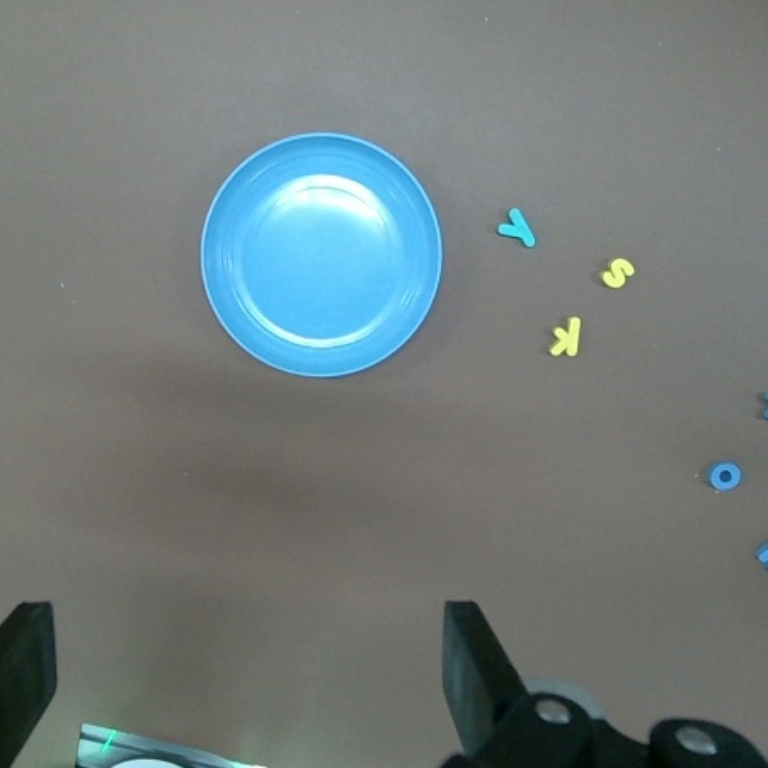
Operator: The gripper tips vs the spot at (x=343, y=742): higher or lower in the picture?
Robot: Higher.
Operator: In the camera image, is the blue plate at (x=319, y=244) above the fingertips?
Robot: Yes.
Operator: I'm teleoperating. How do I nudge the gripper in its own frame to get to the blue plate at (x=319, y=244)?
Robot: Right by 32 mm; up by 130 mm; forward by 404 mm.
